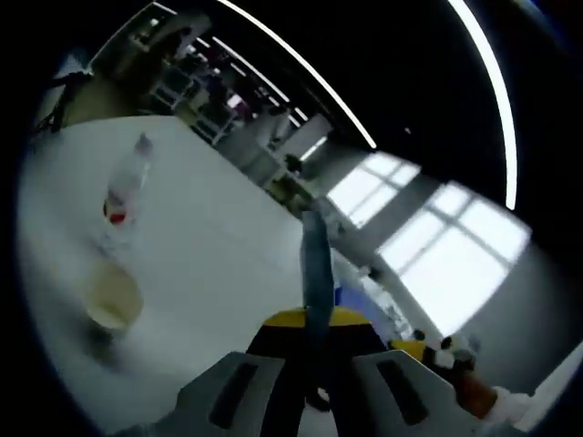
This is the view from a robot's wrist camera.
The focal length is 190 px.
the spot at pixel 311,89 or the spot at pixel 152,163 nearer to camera The spot at pixel 152,163.
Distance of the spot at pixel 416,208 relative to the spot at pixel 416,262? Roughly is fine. 0.9 m.
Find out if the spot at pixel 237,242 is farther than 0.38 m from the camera Yep.
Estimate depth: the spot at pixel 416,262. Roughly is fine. 2.3 m.
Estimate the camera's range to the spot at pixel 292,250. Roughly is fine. 0.7 m.
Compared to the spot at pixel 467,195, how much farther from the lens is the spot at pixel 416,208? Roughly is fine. 0.6 m.
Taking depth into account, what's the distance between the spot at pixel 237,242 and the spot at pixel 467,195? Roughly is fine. 3.0 m.
